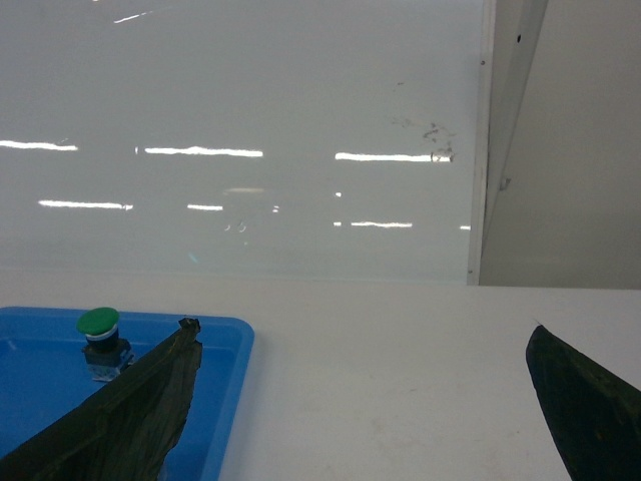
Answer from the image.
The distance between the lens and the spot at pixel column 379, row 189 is 610 millimeters.
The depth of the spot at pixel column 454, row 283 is 622 millimeters.
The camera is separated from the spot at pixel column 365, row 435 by 385 millimeters.
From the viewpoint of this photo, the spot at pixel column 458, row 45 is 584 millimeters away.
